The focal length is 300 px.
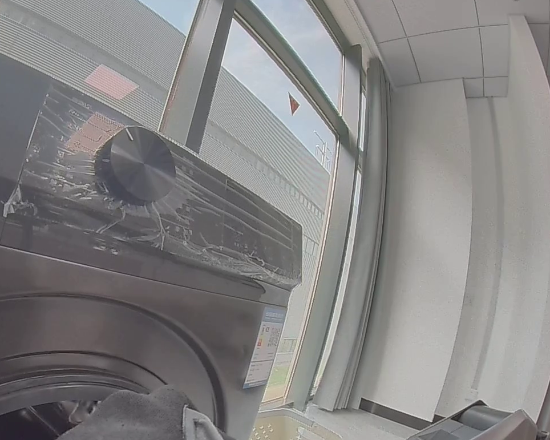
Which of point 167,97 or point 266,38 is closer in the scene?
point 167,97

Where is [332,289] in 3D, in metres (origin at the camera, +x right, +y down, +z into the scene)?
(0.408, 0.465, 2.085)

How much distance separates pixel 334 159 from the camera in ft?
7.65

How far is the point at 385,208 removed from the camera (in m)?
2.64

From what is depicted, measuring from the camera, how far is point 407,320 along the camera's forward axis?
231.3cm

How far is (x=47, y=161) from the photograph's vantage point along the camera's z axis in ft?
0.48

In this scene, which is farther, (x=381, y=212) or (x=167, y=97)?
(x=381, y=212)

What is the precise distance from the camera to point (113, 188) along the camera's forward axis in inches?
7.36

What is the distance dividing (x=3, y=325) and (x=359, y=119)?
2.68m

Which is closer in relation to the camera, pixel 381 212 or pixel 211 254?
pixel 211 254

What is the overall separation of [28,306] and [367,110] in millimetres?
2853

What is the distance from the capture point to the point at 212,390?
0.30 m

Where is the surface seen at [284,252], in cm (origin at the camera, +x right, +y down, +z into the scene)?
(1.4, 4.3, 40.2)

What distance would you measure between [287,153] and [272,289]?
143.2cm

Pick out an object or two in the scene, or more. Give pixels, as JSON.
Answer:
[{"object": "garment", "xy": [113, 426]}]

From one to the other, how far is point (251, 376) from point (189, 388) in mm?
109

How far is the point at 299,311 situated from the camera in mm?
1956

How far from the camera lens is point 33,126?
0.462 feet
